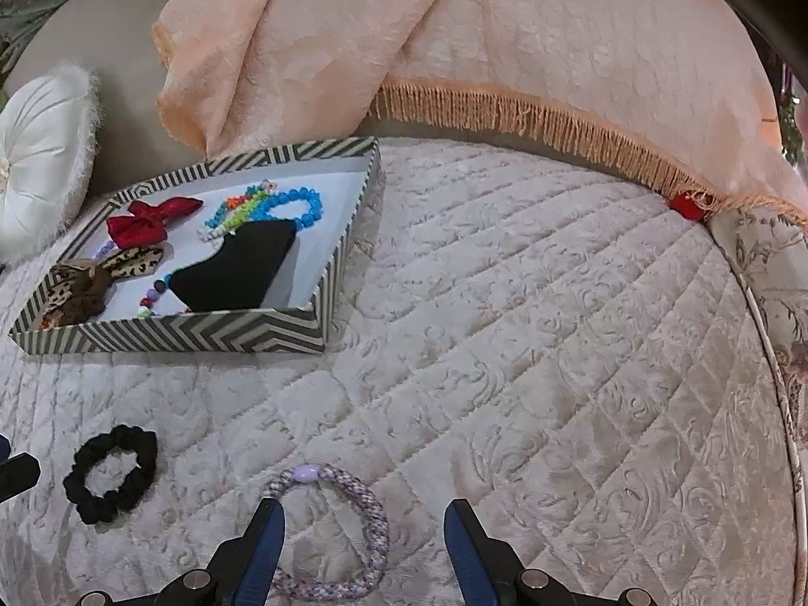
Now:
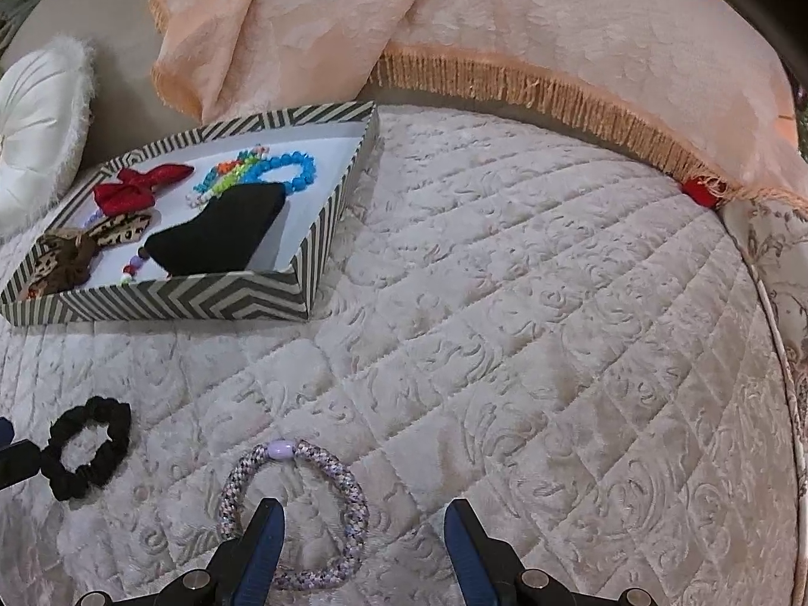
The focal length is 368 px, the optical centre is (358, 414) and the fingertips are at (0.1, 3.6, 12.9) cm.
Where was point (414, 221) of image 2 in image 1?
[418, 255]
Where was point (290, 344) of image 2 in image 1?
[308, 376]
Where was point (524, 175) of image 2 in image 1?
[519, 206]
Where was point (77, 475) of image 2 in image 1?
[105, 500]
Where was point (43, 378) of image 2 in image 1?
[61, 406]
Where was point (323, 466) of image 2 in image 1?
[346, 487]
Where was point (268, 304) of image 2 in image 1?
[287, 338]
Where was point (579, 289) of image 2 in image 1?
[574, 314]
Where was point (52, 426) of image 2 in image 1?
[75, 453]
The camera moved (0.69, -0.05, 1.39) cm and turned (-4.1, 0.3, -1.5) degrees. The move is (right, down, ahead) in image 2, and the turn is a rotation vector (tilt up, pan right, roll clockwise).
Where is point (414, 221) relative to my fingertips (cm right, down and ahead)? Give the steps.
Same point in image 1: (418, 255)
Lens distortion: too large to triangulate
Estimated depth ≈ 19.9 cm
Right of the camera ≈ 3.4 cm
Down from the camera ≈ -11.7 cm
From the fingertips = (right, down, depth) − fingertips = (3.4, -11.7, 19.9) − (0.1, 3.6, 12.9) = (3.3, -15.3, 7.0) cm
If I closed now, would that point be between the fingertips? no
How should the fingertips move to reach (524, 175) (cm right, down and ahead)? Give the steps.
Same point in image 1: (519, 206)
Lens distortion: too large to triangulate
Estimated depth ≈ 21.3 cm
Right of the camera ≈ 12.5 cm
Down from the camera ≈ -18.0 cm
From the fingertips = (right, down, depth) − fingertips = (12.5, -18.0, 21.3) − (0.1, 3.6, 12.9) = (12.4, -21.6, 8.4) cm
If I closed now, would that point be between the fingertips? no
